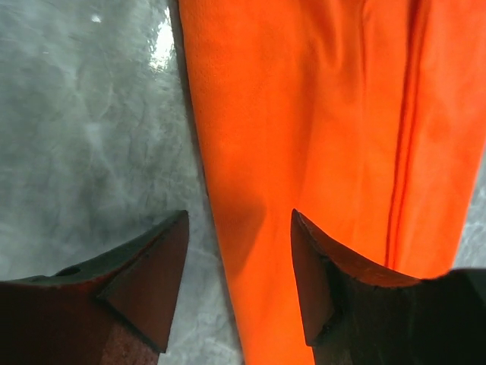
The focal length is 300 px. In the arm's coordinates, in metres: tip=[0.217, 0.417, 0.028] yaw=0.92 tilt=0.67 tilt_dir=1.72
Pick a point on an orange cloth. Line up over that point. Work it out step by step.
Orange cloth: at (339, 109)
Spot straight below the gripper: (233, 213)
Error right in the picture ~ 0.068 m
Error up in the picture ~ 0.046 m
Picture right, in the arm's axes = (cos(yaw), sin(yaw)) = (cos(0.92), sin(0.92)) = (0.606, 0.796)
Picture up, in the arm's axes = (-sin(yaw), cos(yaw)) = (-0.796, 0.606)
Move = error right * picture right + error up * picture up = 0.068 * (0.606, 0.796) + 0.046 * (-0.796, 0.606) = (0.005, 0.082) m
Goal = tip + move = (0.217, 0.417) + (0.005, 0.082) = (0.222, 0.499) m
Length of the move = sqrt(0.005**2 + 0.082**2) = 0.082 m
Already lined up (within 0.02 m)? 0.082 >= 0.02, so no
